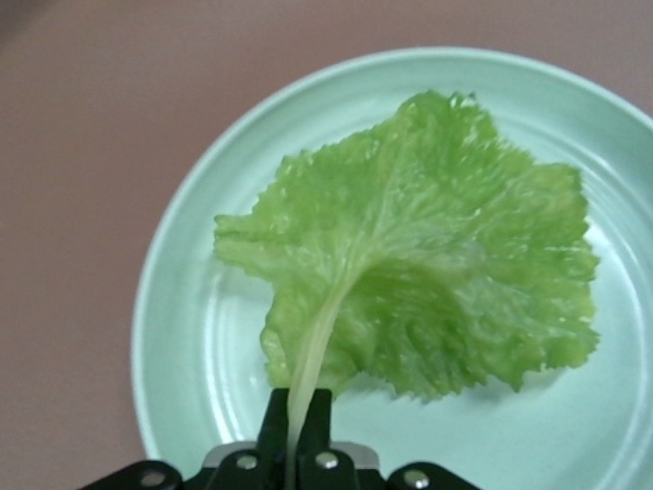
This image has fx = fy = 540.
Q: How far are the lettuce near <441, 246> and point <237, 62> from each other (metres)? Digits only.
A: 0.133
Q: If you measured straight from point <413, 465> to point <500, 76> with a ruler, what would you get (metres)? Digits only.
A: 0.147
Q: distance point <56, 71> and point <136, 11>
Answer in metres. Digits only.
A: 0.047
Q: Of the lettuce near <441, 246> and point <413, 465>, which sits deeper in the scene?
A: lettuce near <441, 246>
